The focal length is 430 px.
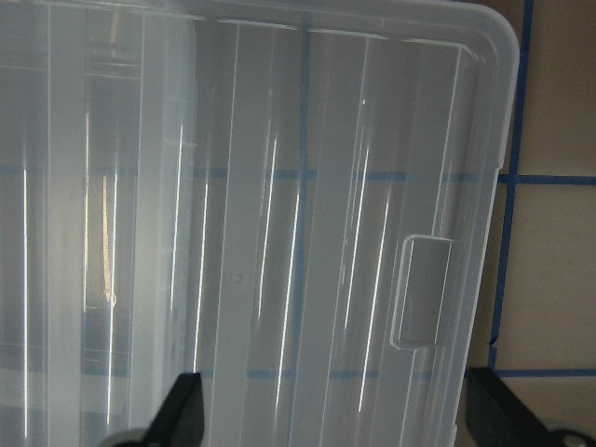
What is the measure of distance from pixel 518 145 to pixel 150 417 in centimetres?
47.6

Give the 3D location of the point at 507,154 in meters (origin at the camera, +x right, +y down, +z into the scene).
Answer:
(0.234, -0.078, 0.488)

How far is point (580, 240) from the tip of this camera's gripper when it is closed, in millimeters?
472

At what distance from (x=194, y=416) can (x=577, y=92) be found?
525mm

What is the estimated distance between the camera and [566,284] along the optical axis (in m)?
0.515

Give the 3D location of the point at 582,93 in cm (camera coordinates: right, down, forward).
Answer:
(31.3, -14.4, 47.8)

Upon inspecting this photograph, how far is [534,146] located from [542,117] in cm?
3.2

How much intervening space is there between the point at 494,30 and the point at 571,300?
1.229 ft

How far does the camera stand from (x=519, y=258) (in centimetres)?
50.7

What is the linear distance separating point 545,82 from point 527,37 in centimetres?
5.2

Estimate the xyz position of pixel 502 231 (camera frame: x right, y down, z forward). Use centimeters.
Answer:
(23.5, 0.9, 50.2)

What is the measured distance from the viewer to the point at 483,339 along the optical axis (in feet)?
1.716

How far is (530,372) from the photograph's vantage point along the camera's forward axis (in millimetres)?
533

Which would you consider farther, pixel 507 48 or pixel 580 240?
pixel 580 240

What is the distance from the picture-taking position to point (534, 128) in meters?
0.483

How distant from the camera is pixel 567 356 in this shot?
531 mm

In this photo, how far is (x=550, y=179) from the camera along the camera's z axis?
1.616ft

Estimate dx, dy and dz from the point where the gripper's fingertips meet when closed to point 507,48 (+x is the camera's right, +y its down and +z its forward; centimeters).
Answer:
(12.6, -17.3, 12.5)

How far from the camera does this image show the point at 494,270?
50.9 cm

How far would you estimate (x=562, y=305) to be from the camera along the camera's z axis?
0.519 meters

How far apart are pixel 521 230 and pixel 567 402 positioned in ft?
0.775
